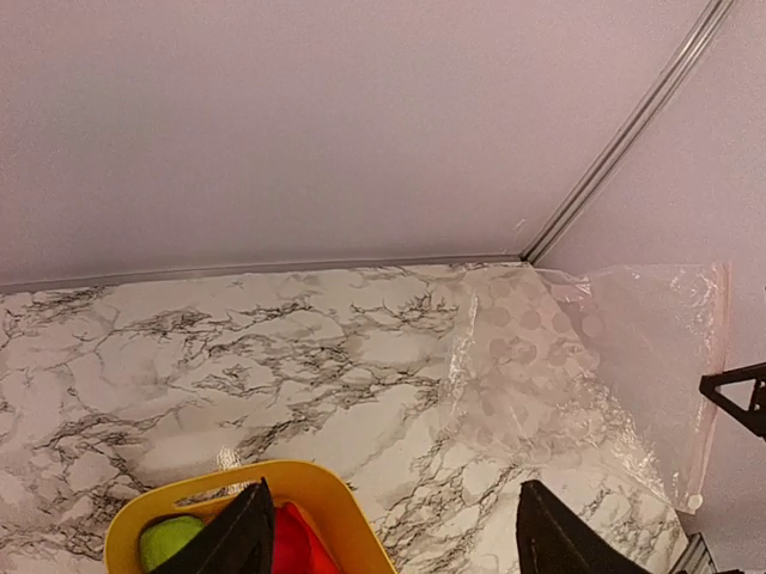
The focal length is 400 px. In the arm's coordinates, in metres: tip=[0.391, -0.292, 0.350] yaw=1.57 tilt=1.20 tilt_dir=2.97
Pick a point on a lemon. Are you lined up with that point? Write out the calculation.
Lemon: at (163, 538)
Going straight down, the gripper lands at: (257, 562)
Offset right in the image ≈ -0.087 m
Offset up in the image ≈ 0.001 m
Image right, in the arm's axes = (cos(yaw), sin(yaw)) = (cos(1.57), sin(1.57)) = (0.001, 1.000)
Image up, in the arm's axes = (-sin(yaw), cos(yaw)) = (-1.000, 0.001)
Move = offset right × image right + offset up × image up = -0.087 × (0.001, 1.000) + 0.001 × (-1.000, 0.001) = (-0.001, -0.087) m
Goal = tip + move = (0.391, -0.292) + (-0.001, -0.087) = (0.390, -0.379) m
Distance to move = √((-0.001)² + (-0.087)²) = 0.087 m
Lined up (within 0.02 m)? 0.087 ≥ 0.02, so no
